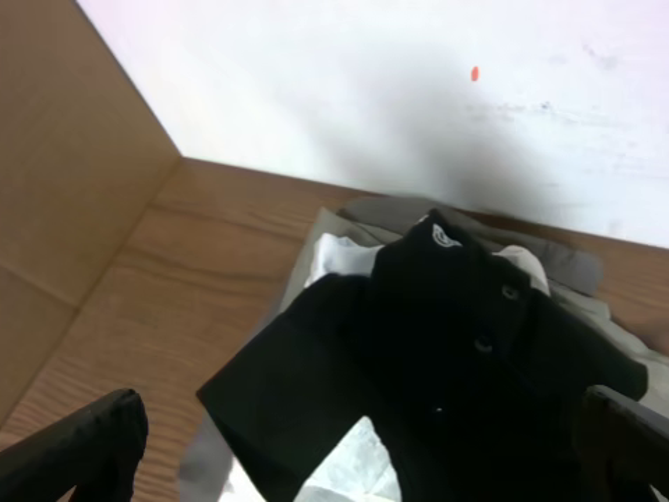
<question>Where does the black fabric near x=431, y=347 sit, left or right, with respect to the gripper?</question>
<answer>right</answer>
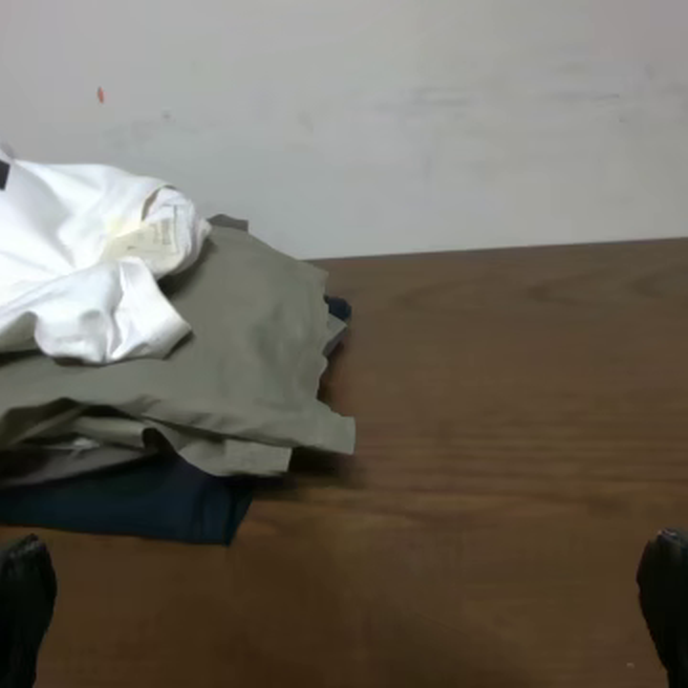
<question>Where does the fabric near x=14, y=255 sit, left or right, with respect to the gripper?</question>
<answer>left</answer>
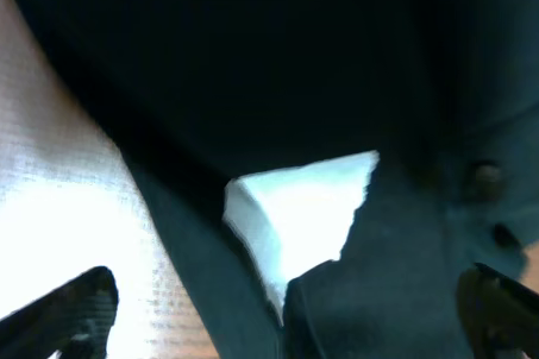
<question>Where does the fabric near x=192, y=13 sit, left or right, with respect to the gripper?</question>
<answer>left</answer>
